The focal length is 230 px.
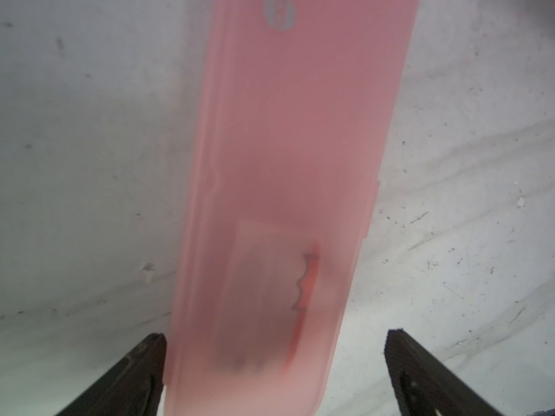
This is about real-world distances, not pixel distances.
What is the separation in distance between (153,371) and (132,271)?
3.4 centimetres

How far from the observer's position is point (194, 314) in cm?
9.8

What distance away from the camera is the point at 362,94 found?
10.4 centimetres

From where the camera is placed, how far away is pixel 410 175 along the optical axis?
123mm

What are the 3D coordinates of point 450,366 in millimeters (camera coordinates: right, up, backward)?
(124, -107, -172)

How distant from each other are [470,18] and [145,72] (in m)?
0.146

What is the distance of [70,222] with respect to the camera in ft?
0.255

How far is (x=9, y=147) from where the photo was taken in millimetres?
68

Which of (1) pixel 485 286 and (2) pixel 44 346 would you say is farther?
(1) pixel 485 286

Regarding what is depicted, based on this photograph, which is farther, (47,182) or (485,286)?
(485,286)

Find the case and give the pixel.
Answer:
(286, 180)

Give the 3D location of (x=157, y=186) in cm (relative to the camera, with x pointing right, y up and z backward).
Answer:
(-4.4, 0.7, -8.5)

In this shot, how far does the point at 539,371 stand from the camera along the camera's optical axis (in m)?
0.224

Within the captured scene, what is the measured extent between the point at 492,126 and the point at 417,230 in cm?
6.8

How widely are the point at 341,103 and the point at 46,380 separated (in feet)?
0.512

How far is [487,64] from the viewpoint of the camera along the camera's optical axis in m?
0.124

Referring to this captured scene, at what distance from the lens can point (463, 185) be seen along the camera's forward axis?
13.7 cm

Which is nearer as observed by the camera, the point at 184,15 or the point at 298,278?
the point at 184,15
